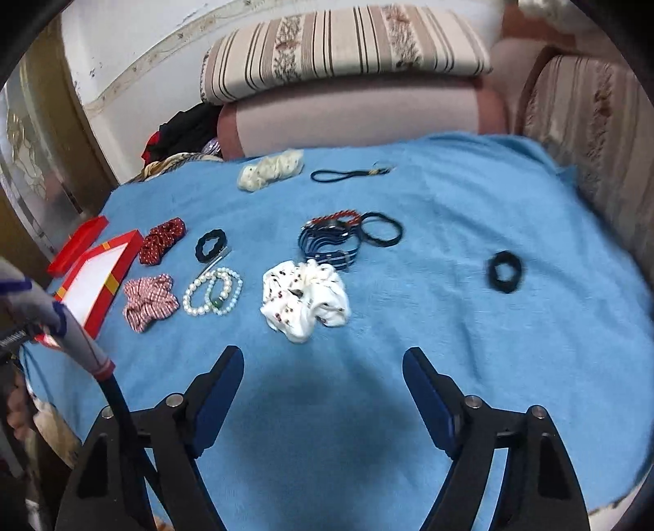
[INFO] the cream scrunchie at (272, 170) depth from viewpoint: 42 centimetres
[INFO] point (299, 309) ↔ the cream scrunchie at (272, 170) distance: 32 centimetres
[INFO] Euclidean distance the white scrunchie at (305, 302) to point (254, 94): 62 centimetres
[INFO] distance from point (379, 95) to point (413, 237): 42 centimetres
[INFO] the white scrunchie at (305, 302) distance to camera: 20 centimetres
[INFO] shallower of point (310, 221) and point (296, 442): point (296, 442)
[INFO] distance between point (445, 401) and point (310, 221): 29 centimetres
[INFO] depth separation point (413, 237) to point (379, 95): 18 centimetres
